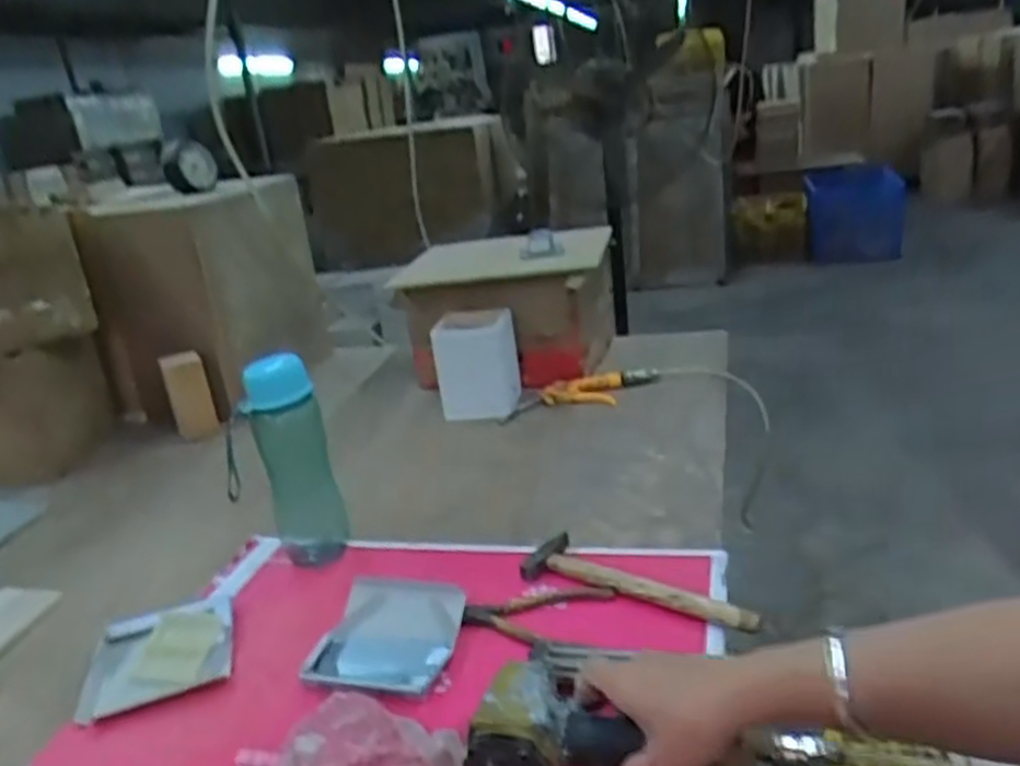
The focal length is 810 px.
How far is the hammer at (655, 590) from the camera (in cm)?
80.1
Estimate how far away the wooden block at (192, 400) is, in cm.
133.2
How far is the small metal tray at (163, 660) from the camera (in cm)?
78.8
